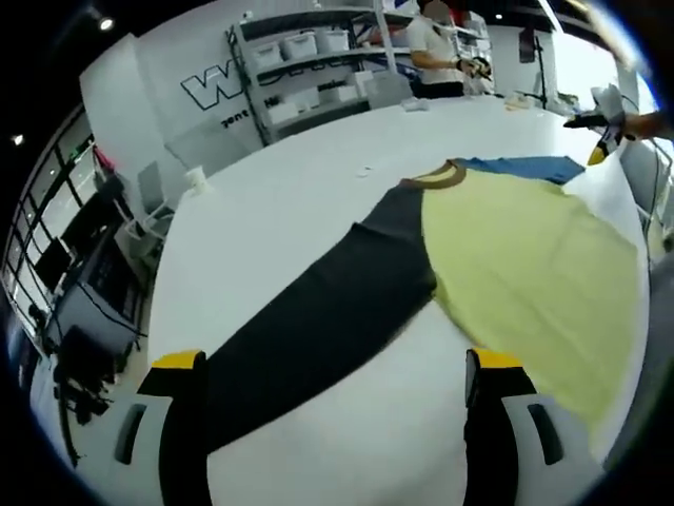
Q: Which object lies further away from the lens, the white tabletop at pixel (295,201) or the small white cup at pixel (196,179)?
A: The small white cup is further away.
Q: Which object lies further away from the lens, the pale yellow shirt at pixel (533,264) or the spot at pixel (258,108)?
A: The spot at pixel (258,108) is further away.
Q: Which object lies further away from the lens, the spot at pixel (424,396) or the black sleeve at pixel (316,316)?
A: The black sleeve at pixel (316,316) is further away.
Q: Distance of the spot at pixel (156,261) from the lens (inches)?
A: Somewhere near 60.9 in.
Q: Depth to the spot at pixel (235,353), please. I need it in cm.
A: It's roughly 19.6 cm from the lens.
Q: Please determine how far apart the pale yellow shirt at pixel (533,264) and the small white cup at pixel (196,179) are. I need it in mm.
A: My estimate is 853 mm.
